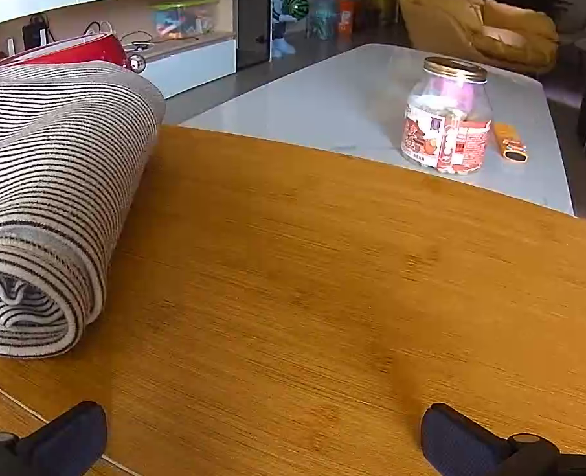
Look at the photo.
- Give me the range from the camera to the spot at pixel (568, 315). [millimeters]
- 205 millimeters
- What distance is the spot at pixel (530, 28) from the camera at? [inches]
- 77.6 inches
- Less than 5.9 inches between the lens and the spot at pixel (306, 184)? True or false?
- False
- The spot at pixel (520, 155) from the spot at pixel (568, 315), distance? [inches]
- 22.1 inches
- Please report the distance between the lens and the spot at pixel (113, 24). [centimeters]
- 212.1 centimeters
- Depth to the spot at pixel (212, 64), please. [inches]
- 97.1 inches
